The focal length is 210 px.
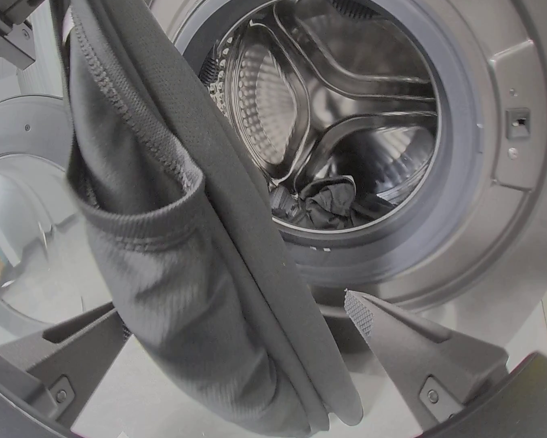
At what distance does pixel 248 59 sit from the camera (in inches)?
15.49

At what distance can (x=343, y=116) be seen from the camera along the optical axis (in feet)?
1.27

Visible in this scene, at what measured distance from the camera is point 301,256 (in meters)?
0.29

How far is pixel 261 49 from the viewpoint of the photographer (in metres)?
0.37

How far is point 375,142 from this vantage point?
0.41 metres

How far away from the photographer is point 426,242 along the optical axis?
17.0cm

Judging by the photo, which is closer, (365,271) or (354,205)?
(365,271)

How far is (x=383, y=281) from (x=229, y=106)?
46.9 centimetres

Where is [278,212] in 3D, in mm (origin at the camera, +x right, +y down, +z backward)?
(10, -13, -425)

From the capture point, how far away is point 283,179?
0.55 m

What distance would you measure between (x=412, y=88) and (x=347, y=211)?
10.49 inches

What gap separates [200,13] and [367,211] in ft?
1.14

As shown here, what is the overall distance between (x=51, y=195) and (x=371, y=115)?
556 millimetres

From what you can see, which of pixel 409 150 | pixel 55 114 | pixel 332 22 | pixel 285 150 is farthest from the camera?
pixel 285 150

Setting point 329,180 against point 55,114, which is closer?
point 55,114

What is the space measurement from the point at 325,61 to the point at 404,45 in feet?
0.52

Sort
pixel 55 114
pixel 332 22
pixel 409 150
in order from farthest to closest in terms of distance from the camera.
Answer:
pixel 409 150 → pixel 332 22 → pixel 55 114

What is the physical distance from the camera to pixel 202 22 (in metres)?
0.13

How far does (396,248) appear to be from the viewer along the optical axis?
191 millimetres

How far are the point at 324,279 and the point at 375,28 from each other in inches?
17.25

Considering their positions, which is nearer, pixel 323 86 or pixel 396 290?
pixel 396 290

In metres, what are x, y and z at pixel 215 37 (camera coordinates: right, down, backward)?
(-0.055, -0.186, -0.161)

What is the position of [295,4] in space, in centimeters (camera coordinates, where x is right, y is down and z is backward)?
(6.3, -41.9, -28.9)
